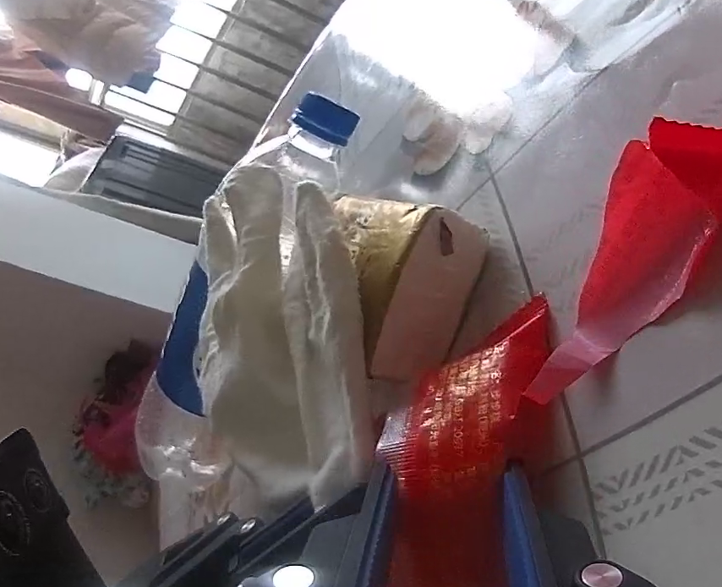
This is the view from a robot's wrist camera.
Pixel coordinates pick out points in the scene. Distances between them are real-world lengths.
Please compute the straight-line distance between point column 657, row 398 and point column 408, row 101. 18.6 centimetres.
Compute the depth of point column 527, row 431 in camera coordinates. 11.5 centimetres.
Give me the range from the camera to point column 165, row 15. 166.9 centimetres.
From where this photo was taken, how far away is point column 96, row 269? 132.2 centimetres.
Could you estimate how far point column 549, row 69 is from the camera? 15.1 centimetres.
